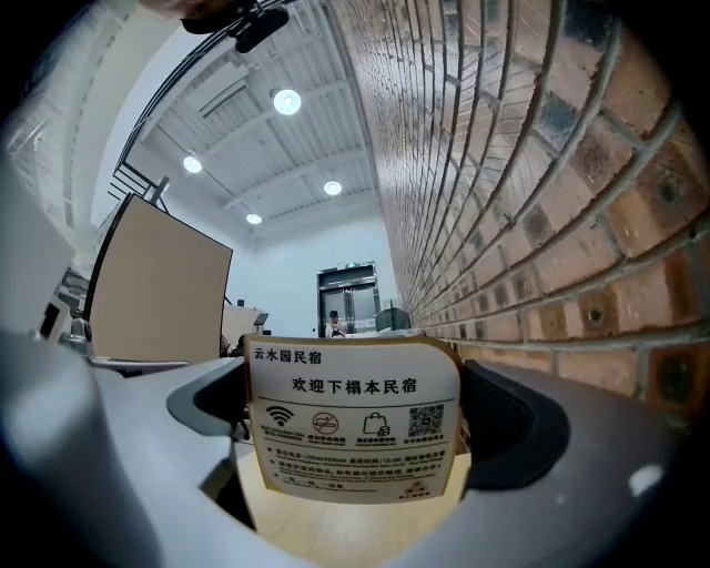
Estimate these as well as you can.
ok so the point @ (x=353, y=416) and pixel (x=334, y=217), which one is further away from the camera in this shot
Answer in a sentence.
Pixel (x=334, y=217) is more distant.
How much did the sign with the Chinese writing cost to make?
I can't tell what the sign cost from a photo.
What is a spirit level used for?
A spirit level is used to check whether a surface is perfectly horizontal or vertical.
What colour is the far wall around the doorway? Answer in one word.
White
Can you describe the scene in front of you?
I see a sign with Chinese text, small icons and a QR code close in front of me, between the dark pads of a gripper. A brick wall runs along the right side, and a large tan panel stands on the left. Further back is a high-ceilinged room with round lights and a doorway, with a person near it.
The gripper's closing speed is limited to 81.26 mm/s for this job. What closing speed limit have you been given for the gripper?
My gripper's closing speed is limited to 81.26 mm/s.
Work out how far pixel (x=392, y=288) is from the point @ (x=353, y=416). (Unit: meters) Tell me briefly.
~4.62 m
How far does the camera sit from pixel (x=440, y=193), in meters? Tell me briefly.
Depth: 0.45 m.
